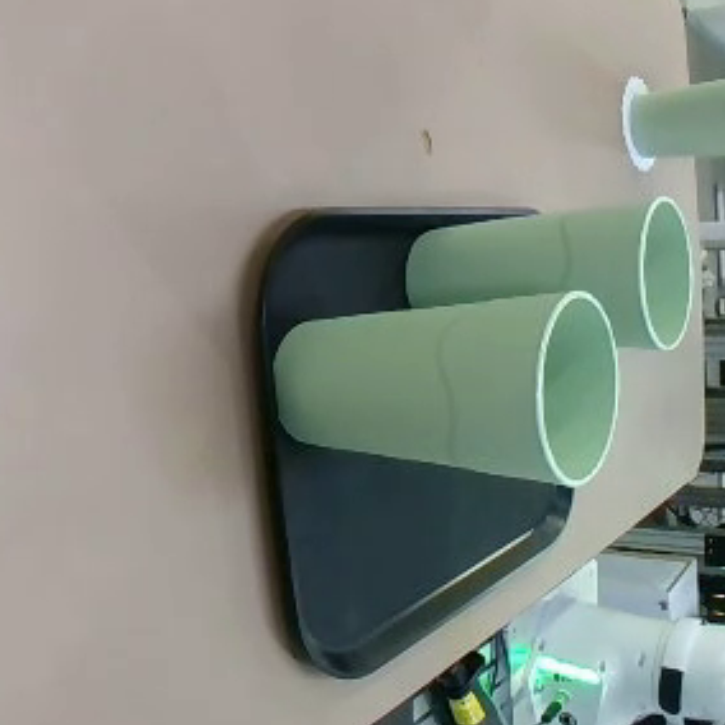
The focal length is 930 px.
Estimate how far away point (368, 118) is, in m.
0.515
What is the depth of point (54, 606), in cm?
35.2
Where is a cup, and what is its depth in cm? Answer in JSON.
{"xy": [629, 256], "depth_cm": 47.0}
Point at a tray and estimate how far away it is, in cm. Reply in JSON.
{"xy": [389, 542], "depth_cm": 55.1}
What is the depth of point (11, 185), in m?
0.320
